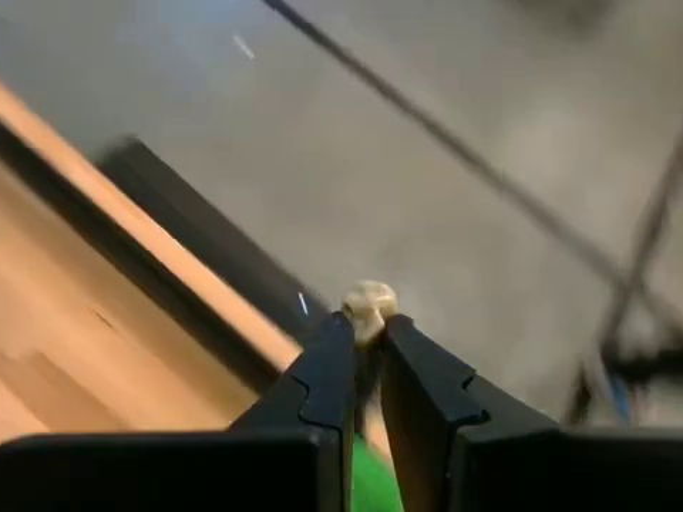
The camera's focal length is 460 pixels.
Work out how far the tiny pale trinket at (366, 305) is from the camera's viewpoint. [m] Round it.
0.10 m
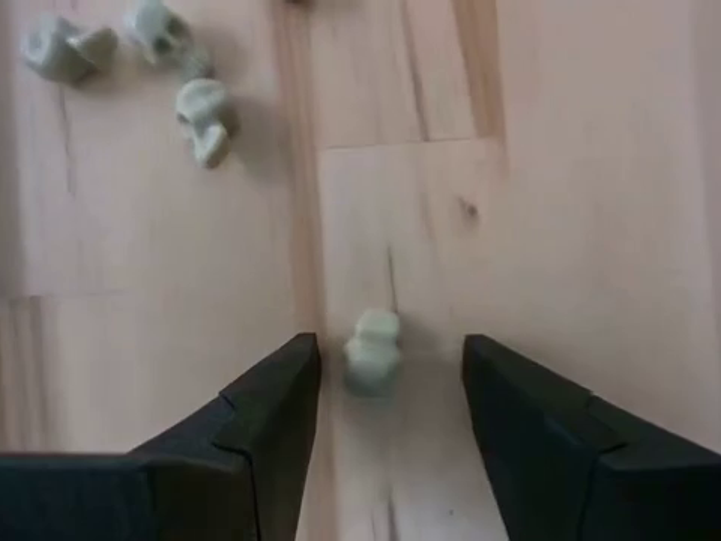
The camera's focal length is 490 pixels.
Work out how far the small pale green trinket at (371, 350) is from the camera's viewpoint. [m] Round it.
0.11 m
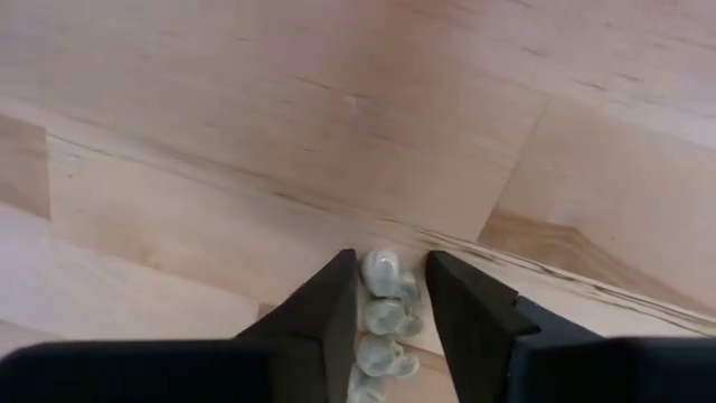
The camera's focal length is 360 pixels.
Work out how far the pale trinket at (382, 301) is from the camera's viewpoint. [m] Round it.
0.11 m
